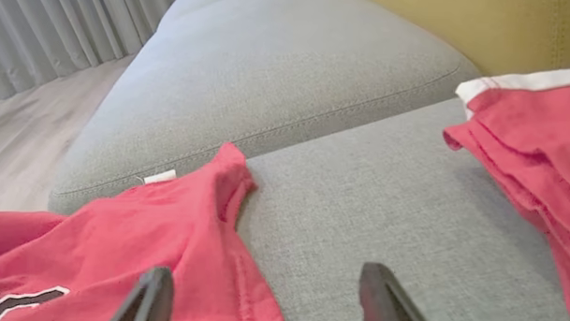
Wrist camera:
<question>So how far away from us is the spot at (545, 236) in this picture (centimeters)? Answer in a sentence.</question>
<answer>Measured from the camera, the spot at (545, 236) is 19.7 cm away.</answer>
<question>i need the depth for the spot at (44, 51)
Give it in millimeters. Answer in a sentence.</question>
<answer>From the lens, the spot at (44, 51) is about 3492 mm away.</answer>
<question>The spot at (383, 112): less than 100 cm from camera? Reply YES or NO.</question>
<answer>YES.</answer>
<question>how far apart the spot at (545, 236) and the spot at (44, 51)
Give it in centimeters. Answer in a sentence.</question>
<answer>Going straight from the spot at (545, 236) to the spot at (44, 51) covers 389.1 cm.</answer>
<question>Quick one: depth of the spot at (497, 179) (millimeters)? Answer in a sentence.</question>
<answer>Seen from the camera, the spot at (497, 179) lies at a depth of 196 mm.</answer>
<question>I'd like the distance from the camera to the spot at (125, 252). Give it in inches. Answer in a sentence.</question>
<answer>Seen from the camera, the spot at (125, 252) lies at a depth of 9.2 in.</answer>
